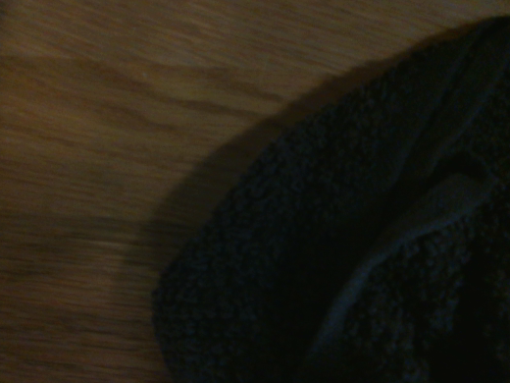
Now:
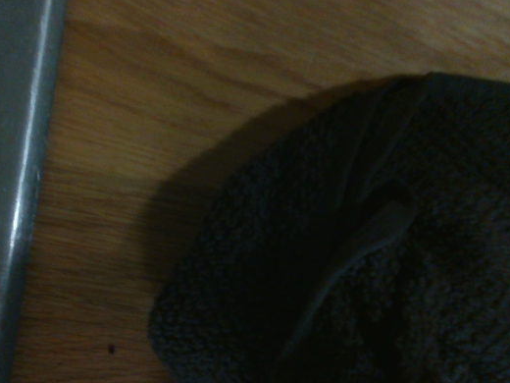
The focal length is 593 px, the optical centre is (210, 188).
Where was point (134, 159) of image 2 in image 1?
[71, 197]
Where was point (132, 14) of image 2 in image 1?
[61, 38]
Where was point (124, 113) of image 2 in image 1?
[57, 147]
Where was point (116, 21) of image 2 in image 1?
[42, 47]
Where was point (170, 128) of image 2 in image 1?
[109, 161]
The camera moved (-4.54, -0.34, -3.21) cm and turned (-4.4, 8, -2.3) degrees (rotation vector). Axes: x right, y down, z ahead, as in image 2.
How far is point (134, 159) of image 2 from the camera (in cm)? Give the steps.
In image 1: (71, 197)
Lens distortion: small
With the camera's turn undone = (71, 197) rotated by (4.4, -8, 2.3) degrees = (-20, 143)
Disparity in x = -20 − 134 = -154 px
Pixels from centre = -20 − 210 = -230 px
Depth = (focal length × move right − pixels from centre × move ahead) ÷ disparity = (593 × (-4.54) − (-230) × (-3.21)) ÷ (-154) = (-2692.22 − 738.3) ÷ (-154) = -3430.52 ÷ (-154) = 22.3 cm
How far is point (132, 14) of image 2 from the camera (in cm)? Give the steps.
In image 1: (61, 38)
Lens distortion: small
With the camera's turn undone = (61, 38) rotated by (4.4, -8, 2.3) degrees = (-28, -28)
Disparity in x = -28 − 132 = -160 px
Pixels from centre = -28 − 210 = -238 px
Depth = (focal length × move right − pixels from centre × move ahead) ÷ disparity = (593 × (-4.54) − (-238) × (-3.21)) ÷ (-160) = (-2692.22 − 763.98) ÷ (-160) = -3456.2 ÷ (-160) = 21.6 cm
